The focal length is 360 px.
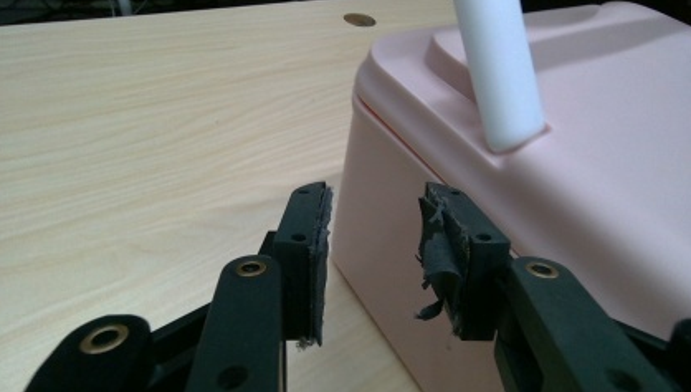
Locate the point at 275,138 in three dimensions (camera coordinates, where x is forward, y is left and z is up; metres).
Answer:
(0.322, 0.063, 0.052)

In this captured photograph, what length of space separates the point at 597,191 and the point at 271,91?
32.8 cm

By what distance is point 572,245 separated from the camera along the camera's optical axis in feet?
0.327

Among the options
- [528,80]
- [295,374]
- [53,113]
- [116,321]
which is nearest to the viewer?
[116,321]

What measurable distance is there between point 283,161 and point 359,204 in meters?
0.138

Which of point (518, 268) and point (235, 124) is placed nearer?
point (518, 268)

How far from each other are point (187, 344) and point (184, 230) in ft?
0.638

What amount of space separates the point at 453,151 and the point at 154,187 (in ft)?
0.753

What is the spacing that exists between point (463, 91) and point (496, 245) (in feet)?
0.245

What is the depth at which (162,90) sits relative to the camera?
34.7cm

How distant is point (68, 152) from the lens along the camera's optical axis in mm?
275

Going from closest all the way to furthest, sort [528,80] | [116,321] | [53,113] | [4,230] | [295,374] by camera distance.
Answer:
[116,321] → [528,80] → [295,374] → [4,230] → [53,113]

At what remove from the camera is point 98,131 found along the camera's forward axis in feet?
0.970

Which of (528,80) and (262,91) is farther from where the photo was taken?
(262,91)

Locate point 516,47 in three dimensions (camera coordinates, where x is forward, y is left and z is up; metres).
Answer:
(0.102, -0.049, 0.043)

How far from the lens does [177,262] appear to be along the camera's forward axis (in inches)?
8.93

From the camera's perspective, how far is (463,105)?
0.127 metres

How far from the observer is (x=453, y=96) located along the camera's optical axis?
0.130m

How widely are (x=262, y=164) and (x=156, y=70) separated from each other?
0.179 meters

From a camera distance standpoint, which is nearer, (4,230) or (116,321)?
(116,321)

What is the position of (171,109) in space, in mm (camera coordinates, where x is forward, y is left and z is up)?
(328, 160, 79)

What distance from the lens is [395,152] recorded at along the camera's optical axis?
0.466 ft

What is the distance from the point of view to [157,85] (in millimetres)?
351
